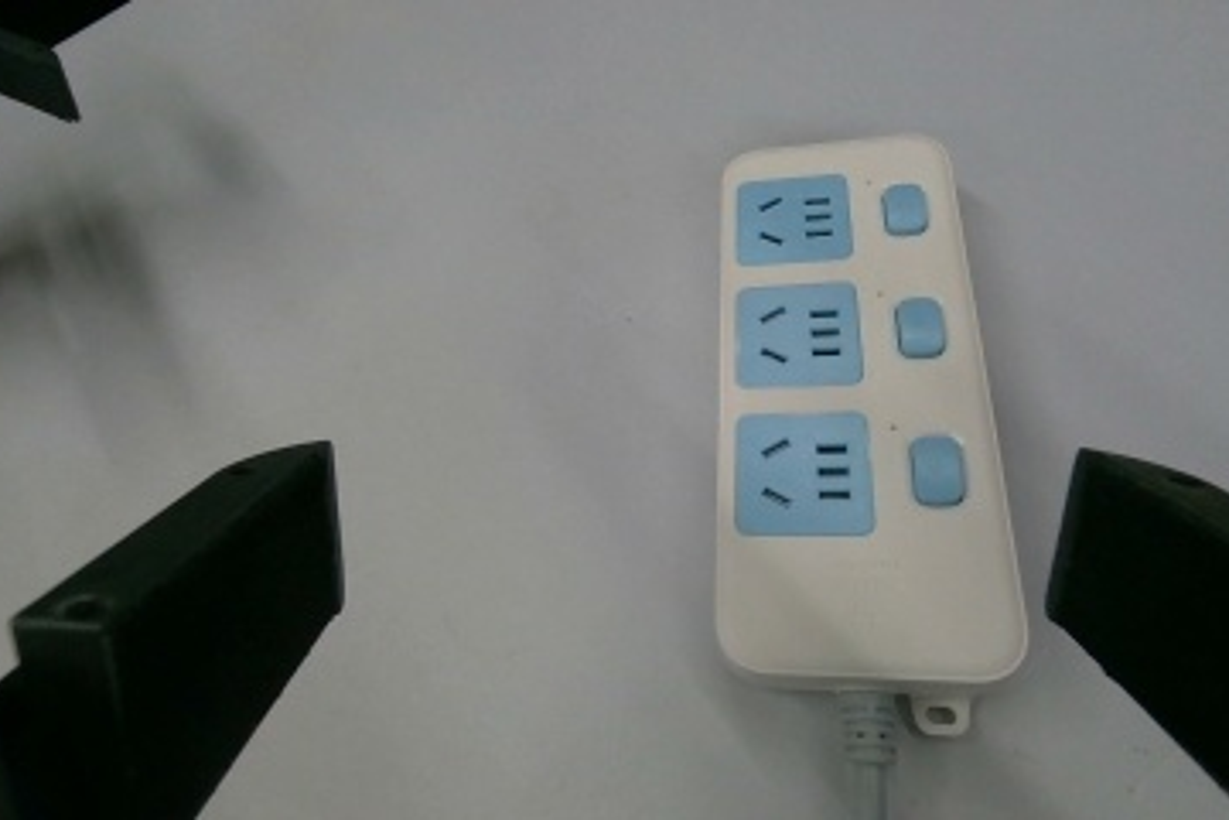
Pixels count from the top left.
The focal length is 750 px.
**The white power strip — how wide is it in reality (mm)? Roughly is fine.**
68 mm

